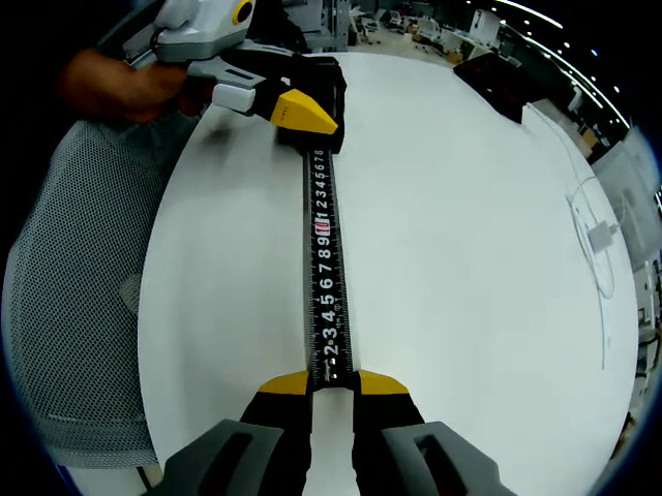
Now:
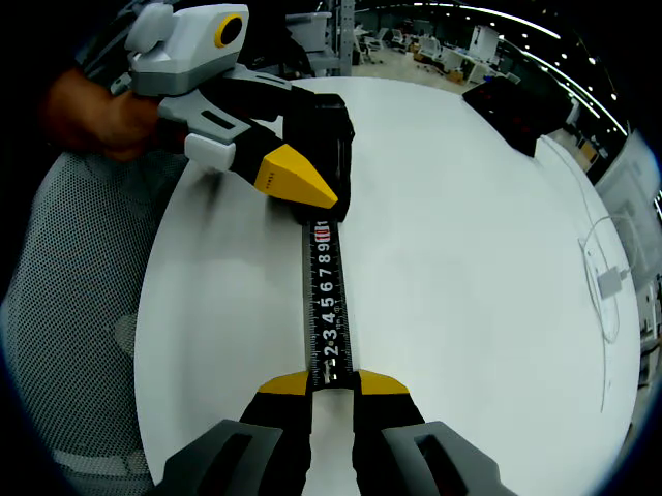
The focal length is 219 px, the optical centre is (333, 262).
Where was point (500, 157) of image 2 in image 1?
[486, 119]
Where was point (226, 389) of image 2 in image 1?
[228, 300]
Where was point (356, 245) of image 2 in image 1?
[351, 173]
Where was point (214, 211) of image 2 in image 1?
[225, 156]
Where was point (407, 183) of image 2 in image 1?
[396, 130]
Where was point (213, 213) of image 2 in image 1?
[224, 157]
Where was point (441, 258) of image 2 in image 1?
[427, 186]
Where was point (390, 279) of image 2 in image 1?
[382, 198]
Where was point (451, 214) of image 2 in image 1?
[436, 155]
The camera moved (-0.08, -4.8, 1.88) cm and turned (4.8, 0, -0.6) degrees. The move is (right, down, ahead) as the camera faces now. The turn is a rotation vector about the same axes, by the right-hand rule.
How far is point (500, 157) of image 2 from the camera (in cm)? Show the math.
In image 1: (486, 119)
Lens distortion: too large to triangulate
Estimated depth ≈ 22.0 cm
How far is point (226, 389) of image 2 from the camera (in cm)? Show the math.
In image 1: (228, 300)
Lens distortion: too large to triangulate
Estimated depth ≈ 11.6 cm
